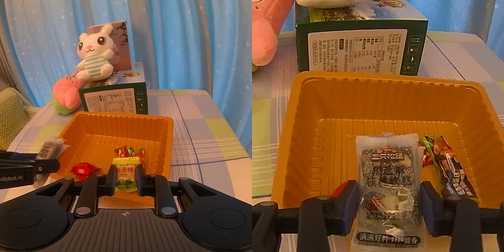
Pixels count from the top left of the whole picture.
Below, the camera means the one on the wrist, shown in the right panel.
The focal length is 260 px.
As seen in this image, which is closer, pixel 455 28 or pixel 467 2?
pixel 467 2

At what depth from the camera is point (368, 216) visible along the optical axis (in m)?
0.139

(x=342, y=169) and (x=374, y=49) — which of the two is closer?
(x=342, y=169)

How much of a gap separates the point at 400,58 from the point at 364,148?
0.940 feet

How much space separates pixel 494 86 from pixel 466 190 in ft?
0.937

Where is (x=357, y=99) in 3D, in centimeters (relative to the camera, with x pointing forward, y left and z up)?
(36.1, 2.9, 3.6)

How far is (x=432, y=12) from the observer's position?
71.6cm

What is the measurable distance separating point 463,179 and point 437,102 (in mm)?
122

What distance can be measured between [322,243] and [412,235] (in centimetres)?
7.6

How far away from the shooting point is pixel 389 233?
0.134m

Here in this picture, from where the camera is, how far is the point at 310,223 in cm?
8.2

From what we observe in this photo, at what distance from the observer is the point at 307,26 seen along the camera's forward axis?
0.334 metres

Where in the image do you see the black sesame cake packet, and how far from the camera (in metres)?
(387, 181), 0.148 metres

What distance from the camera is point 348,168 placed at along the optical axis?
1.065 feet

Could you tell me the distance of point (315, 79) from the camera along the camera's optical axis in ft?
1.105

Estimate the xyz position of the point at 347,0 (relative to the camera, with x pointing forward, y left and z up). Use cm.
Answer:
(34.7, 4.5, 18.3)

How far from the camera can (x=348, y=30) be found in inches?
14.06

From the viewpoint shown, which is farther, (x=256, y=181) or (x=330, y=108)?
(x=330, y=108)
